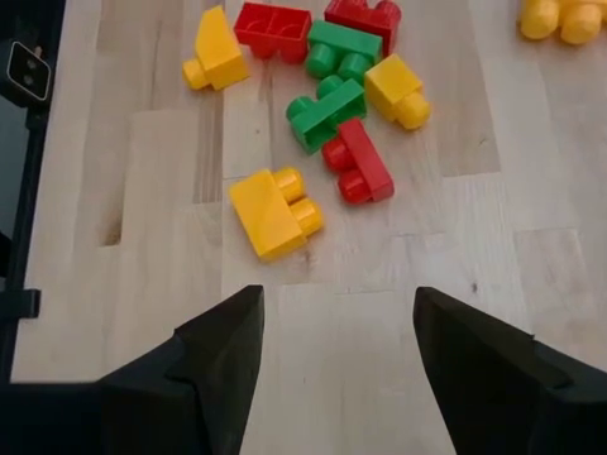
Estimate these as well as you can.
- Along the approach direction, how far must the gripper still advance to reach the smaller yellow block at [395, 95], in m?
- 0.249 metres
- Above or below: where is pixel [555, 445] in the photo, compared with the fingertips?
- below
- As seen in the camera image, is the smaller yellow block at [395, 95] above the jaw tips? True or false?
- true
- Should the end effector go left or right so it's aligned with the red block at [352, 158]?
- right
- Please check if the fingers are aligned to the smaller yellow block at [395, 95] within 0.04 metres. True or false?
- false
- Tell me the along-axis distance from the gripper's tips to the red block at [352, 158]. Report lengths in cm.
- 22.7 centimetres
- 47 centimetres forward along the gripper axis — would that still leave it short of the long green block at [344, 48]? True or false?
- false
